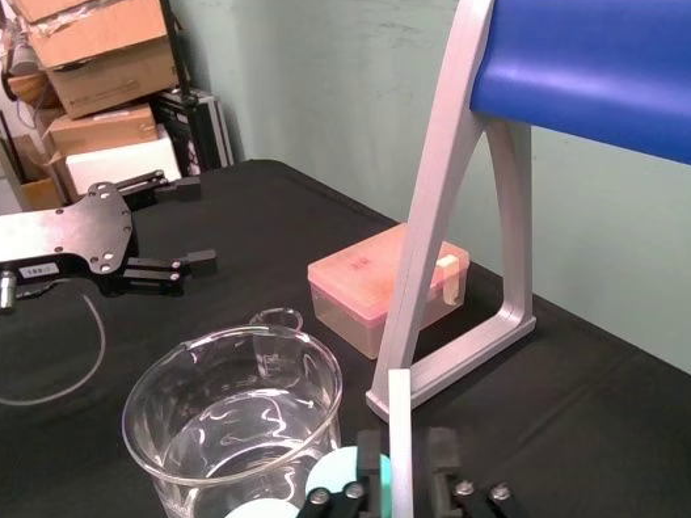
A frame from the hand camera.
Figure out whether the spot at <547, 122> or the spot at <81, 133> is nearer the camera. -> The spot at <547, 122> is in front.
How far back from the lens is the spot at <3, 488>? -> 34.0 cm, roughly.
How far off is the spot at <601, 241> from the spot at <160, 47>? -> ~147.5 cm
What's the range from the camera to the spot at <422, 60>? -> Estimated at 86.5 cm.
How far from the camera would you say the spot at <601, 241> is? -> Roughly 69.3 cm.
